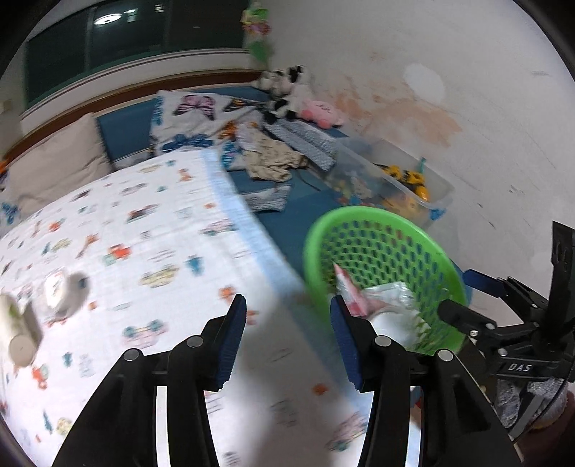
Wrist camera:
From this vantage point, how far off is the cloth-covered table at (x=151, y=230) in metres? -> 0.27 m
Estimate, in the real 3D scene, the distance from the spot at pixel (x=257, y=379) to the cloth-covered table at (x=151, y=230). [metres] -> 0.24 m
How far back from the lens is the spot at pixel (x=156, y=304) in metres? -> 0.20 m
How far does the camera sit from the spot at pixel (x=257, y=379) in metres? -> 0.17 m
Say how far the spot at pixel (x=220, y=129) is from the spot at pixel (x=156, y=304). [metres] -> 0.99 m
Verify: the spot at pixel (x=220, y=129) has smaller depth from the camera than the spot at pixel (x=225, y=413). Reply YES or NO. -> NO
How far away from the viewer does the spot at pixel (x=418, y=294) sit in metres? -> 0.36 m
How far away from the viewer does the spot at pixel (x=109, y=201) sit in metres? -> 0.30 m
